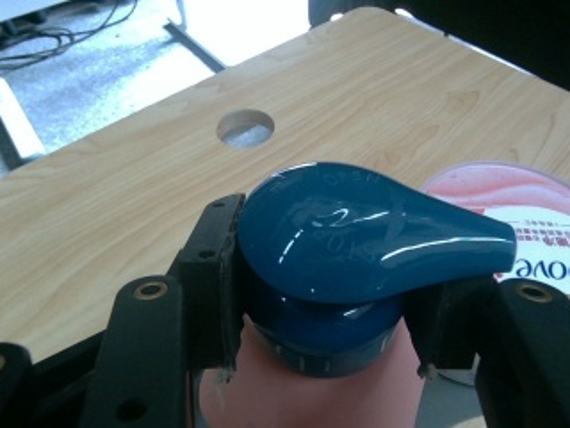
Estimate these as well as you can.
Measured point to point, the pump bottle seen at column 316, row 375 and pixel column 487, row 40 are 1347 millimetres apart.
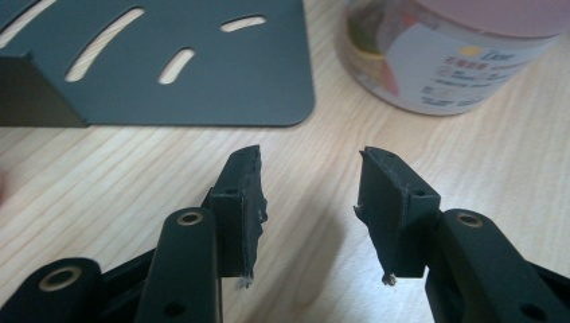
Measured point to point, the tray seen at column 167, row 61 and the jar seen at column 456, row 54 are 128 millimetres apart.
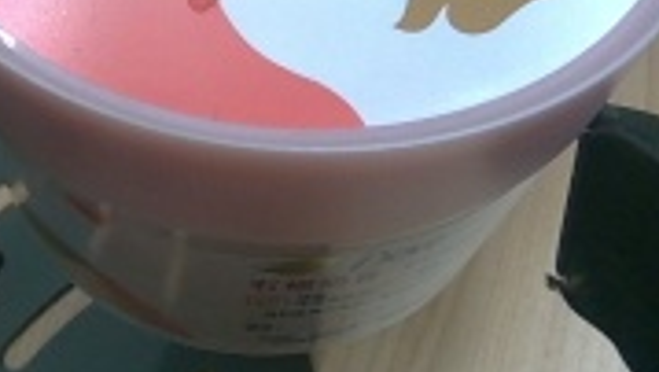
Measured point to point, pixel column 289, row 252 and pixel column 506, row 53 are 27 millimetres apart.
